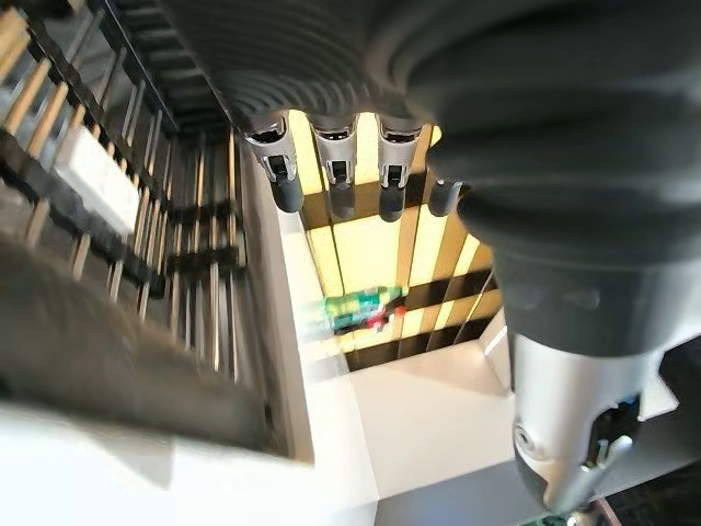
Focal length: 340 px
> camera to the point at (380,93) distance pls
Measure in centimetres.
7.0 cm.
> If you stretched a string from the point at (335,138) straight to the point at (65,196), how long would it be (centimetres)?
16.5 cm.
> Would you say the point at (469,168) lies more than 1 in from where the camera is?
Yes.
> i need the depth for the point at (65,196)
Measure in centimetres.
18.8 cm.
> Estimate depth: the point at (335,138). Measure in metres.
0.127 m.
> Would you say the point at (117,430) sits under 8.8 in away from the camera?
Yes.
